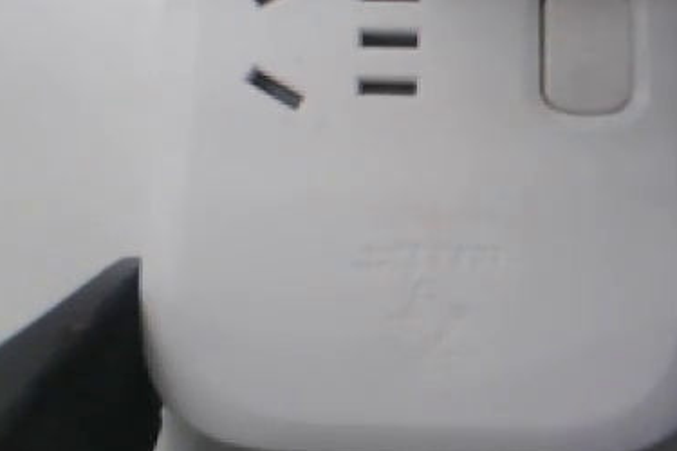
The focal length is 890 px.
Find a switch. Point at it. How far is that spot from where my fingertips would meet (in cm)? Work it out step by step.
Where the fingertips would meet: at (431, 353), depth: about 12.0 cm
Switch: at (589, 56), depth: about 11.0 cm
Ahead = object depth - fingertip depth = 11.0 - 12.0 = -1.0 cm
Right of the fingertips: about 1.9 cm
Down from the fingertips: about -3.9 cm
Straight-line distance = sqrt(ahead^2 + right^2 + down^2) = sqrt((-1.0)^2 + 1.9^2 + (-3.9)^2) = 4.5 cm
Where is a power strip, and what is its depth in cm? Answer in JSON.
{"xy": [432, 242], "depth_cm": 10.4}
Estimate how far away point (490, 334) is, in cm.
10.2
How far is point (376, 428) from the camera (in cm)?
10.1
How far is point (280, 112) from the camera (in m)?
0.11
